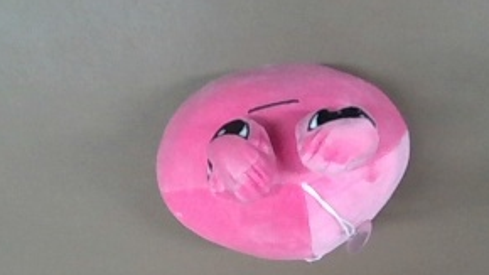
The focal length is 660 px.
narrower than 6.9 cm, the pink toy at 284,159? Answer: no
